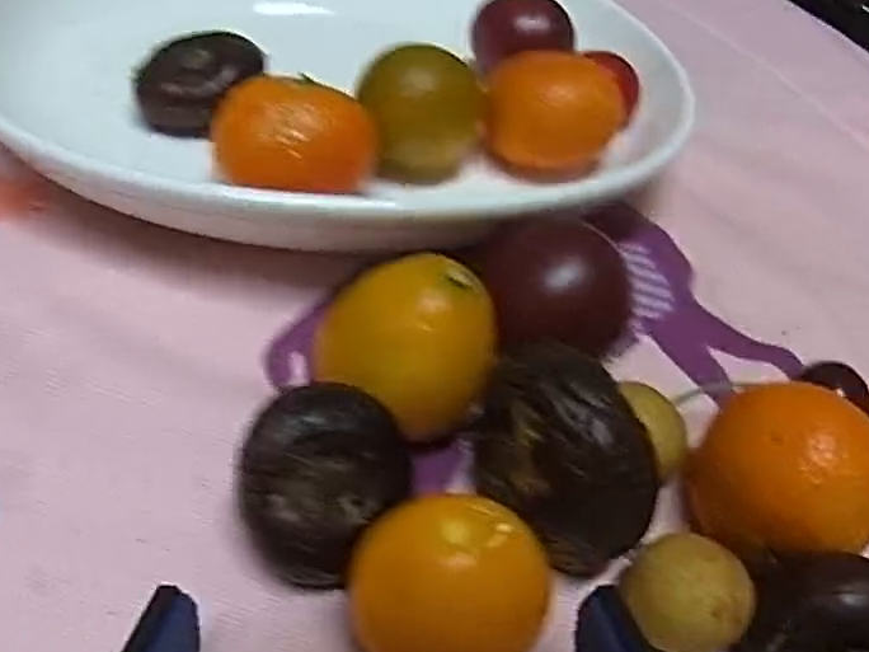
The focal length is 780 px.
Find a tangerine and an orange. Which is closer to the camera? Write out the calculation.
Tangerine: at (278, 132), depth ≈ 18.4 cm
Orange: at (447, 585), depth ≈ 11.8 cm
Depths: 11.8 < 18.4
Answer: orange
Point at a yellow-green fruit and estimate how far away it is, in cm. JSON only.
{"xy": [687, 591], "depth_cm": 13.7}
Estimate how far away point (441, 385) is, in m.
0.156
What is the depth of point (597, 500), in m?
0.137
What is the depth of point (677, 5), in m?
0.379
